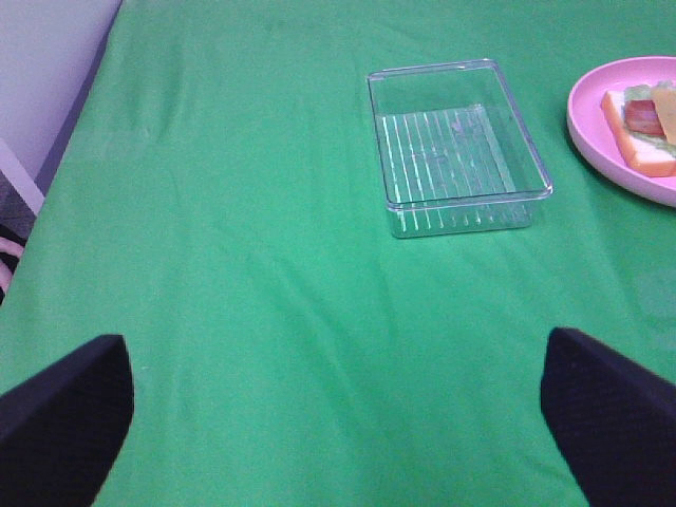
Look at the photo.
The Euclidean distance from the gripper fingertips to the bread slice located at 646,158 is 44.7cm.
